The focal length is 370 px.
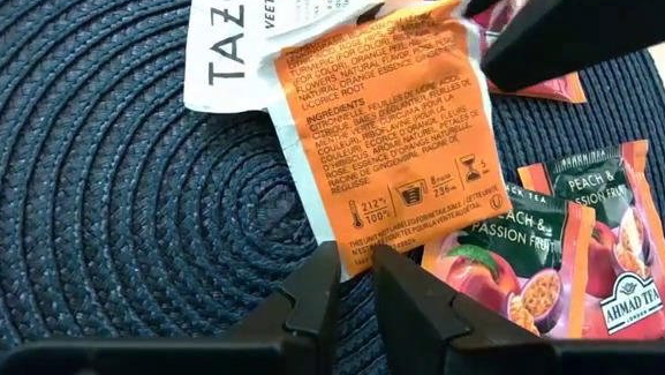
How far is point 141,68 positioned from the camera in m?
0.105

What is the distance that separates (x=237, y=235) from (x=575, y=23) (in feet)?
0.308

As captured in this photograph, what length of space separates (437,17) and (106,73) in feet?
0.310

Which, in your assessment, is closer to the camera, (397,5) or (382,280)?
(382,280)

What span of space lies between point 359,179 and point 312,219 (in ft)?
0.058

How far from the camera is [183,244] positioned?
0.102 m

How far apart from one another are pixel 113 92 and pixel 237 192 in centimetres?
4.3

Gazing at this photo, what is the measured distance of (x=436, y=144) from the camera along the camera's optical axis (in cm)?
10.9

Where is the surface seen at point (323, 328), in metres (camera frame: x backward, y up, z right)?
(-0.064, -0.024, -0.002)

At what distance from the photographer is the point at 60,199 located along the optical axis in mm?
95

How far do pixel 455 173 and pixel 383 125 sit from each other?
26 millimetres

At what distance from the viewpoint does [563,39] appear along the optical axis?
0.081m

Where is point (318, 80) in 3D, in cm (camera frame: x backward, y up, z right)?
(-10.7, 3.0, -0.4)

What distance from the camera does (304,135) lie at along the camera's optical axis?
10.7 cm

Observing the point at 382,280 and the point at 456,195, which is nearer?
the point at 382,280

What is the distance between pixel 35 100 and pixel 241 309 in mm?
78

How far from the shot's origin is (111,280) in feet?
0.313

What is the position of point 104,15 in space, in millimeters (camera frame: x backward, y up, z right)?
(-104, 48, -64)

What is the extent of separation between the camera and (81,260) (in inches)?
3.70

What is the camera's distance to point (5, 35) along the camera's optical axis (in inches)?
3.78
